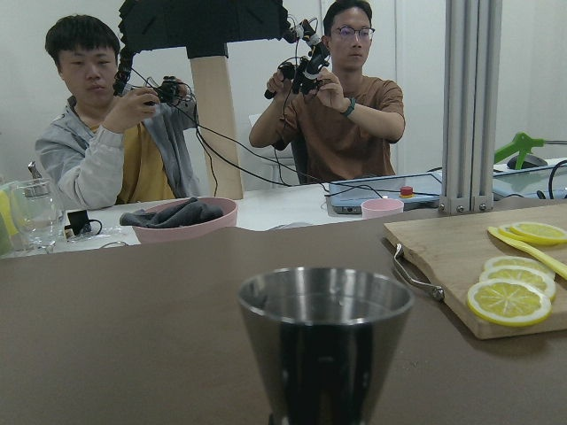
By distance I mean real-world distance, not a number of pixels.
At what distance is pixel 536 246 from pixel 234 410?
34.6cm

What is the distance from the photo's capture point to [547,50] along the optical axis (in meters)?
2.32

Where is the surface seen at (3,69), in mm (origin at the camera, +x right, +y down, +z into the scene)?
(-1506, -783, 2200)

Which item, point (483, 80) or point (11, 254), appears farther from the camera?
point (11, 254)

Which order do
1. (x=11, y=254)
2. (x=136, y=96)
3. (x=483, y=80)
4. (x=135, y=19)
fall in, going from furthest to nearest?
1. (x=136, y=96)
2. (x=135, y=19)
3. (x=11, y=254)
4. (x=483, y=80)

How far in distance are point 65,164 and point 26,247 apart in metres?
0.67

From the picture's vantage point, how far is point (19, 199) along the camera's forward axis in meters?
0.70

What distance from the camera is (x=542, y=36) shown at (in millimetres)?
2333

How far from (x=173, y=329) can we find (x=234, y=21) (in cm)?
91.6

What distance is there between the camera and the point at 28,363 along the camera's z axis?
0.34 metres

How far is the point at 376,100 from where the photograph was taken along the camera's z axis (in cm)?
159.9

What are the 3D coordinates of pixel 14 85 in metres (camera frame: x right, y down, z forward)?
(-1.467, -0.706, 2.231)

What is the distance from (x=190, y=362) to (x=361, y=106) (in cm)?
123.3

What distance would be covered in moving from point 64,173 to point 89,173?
133 mm

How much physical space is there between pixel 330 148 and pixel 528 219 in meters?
1.14

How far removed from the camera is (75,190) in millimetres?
1216

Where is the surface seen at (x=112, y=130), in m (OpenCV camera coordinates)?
(-0.479, -0.236, 1.154)

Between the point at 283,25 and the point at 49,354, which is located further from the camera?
the point at 283,25

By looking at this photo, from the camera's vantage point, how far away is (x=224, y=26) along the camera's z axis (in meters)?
1.06

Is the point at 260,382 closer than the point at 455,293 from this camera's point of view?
Yes

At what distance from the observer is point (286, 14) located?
1.09 meters

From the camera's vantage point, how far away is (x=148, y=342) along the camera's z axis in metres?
0.36

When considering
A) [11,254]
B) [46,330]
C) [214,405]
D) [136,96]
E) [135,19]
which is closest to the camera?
[214,405]
